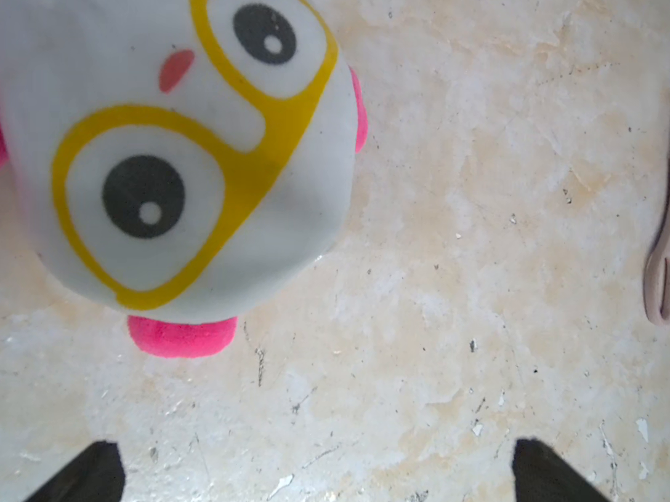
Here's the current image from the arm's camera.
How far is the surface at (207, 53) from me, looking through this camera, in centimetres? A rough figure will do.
11
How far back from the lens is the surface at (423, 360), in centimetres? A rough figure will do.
24
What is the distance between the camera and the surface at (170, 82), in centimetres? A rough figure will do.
10
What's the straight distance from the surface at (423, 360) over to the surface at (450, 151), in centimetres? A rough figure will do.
12
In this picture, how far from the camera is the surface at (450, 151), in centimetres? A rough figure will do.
25
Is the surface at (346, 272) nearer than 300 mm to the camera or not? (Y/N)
Y.
